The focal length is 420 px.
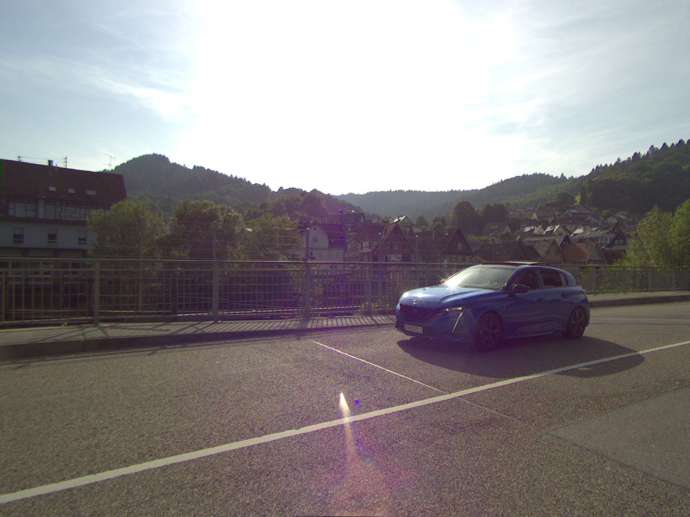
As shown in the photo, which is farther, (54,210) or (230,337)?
(54,210)

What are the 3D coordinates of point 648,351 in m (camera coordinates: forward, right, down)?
(7.26, 5.18, 1.52)

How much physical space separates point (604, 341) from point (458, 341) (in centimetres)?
291

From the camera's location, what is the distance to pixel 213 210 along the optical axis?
151ft

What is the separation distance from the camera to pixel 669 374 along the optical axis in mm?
5793

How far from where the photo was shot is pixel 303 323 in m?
9.15

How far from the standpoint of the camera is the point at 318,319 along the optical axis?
1017 centimetres

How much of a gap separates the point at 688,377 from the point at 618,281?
15195 millimetres

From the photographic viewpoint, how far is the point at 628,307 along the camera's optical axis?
1406 centimetres

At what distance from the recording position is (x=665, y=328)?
988 cm

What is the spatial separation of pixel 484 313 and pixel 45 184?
66501mm

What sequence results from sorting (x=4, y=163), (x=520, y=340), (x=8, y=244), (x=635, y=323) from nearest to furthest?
(x=520, y=340)
(x=635, y=323)
(x=8, y=244)
(x=4, y=163)

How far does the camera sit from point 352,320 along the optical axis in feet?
33.1

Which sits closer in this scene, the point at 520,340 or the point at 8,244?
the point at 520,340

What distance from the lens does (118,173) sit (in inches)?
2573

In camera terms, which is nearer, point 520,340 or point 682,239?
point 520,340

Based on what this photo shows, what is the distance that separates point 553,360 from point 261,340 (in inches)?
188

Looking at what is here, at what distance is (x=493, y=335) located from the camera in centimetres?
732

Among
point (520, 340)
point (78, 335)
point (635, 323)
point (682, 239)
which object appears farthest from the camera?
point (682, 239)

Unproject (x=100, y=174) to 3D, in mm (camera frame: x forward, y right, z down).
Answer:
(63471, -36577, -12151)

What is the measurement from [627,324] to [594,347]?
12.7 feet

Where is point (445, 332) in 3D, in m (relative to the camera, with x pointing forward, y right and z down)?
(8.57, 2.04, 1.44)

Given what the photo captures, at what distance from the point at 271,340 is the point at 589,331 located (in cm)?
670
